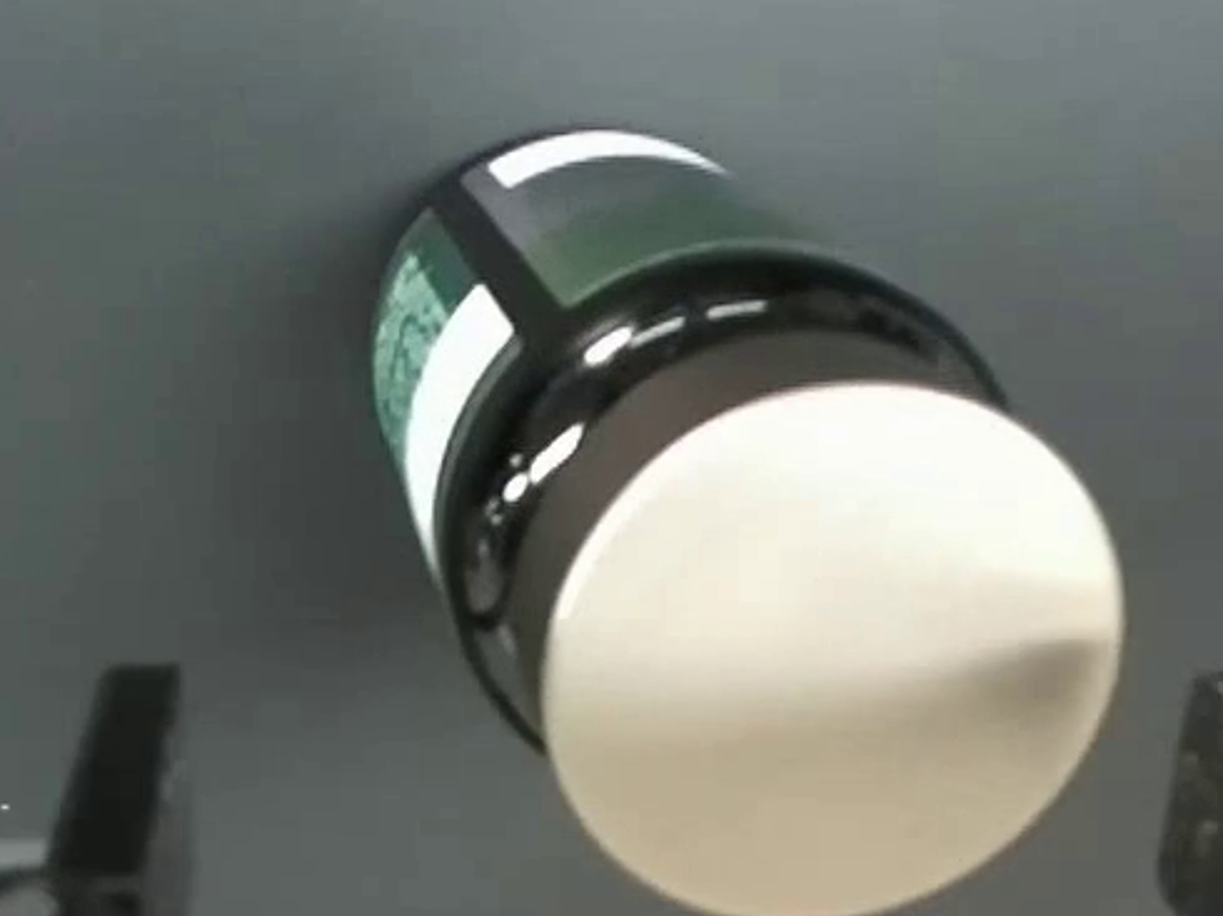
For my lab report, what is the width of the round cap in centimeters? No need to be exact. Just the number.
5
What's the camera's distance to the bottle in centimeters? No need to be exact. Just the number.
16
